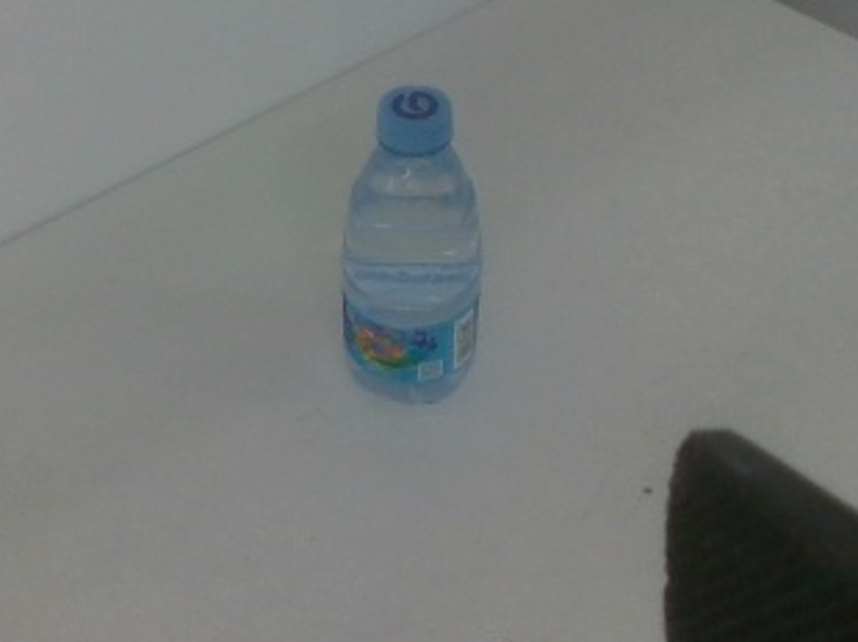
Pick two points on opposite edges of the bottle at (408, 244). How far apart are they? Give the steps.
Actual span ≈ 5.9 cm
Endpoints: (344, 244), (480, 244)
Span in pixels = 480 − 344 = 136 px
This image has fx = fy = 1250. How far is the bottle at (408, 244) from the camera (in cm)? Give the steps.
Distance from the camera = focal length × actual span / span in pixels = 1250 × 5.9 / 136 = 54.2 cm
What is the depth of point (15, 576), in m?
0.555
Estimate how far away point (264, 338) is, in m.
0.646
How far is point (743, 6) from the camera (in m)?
0.827
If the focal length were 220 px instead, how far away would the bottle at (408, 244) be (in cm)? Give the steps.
Distance from the camera = focal length × actual span / span in pixels = 220 × 5.9 / 136 = 9.5 cm
